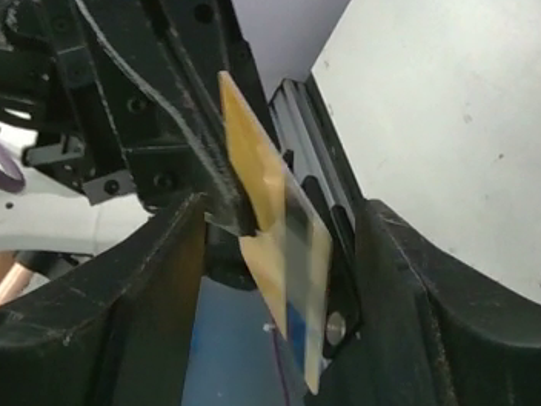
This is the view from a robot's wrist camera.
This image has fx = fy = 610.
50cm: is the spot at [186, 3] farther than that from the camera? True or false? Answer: False.
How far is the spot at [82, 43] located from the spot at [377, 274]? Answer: They're about 14.9cm apart.
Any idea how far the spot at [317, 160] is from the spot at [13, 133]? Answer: I get 36.8cm.
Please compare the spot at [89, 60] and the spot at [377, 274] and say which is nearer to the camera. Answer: The spot at [377, 274] is closer.
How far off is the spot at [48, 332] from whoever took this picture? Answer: It's about 6.8cm away.
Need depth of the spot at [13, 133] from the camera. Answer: Its depth is about 37.7cm.
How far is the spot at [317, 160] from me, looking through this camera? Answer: It's about 67.7cm away.
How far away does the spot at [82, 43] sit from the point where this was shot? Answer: 21.7cm, roughly.
